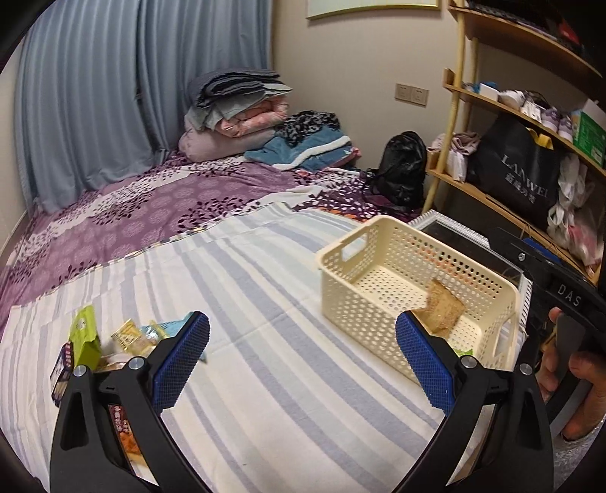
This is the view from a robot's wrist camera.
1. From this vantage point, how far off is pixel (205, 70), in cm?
115.9 cm from the camera.
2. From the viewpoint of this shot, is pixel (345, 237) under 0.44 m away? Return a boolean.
true
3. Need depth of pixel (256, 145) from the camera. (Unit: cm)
About 126.4 cm.
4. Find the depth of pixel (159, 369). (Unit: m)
Depth: 0.064 m.
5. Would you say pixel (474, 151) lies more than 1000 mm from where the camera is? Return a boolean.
false
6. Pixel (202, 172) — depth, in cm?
Roughly 107.3 cm.
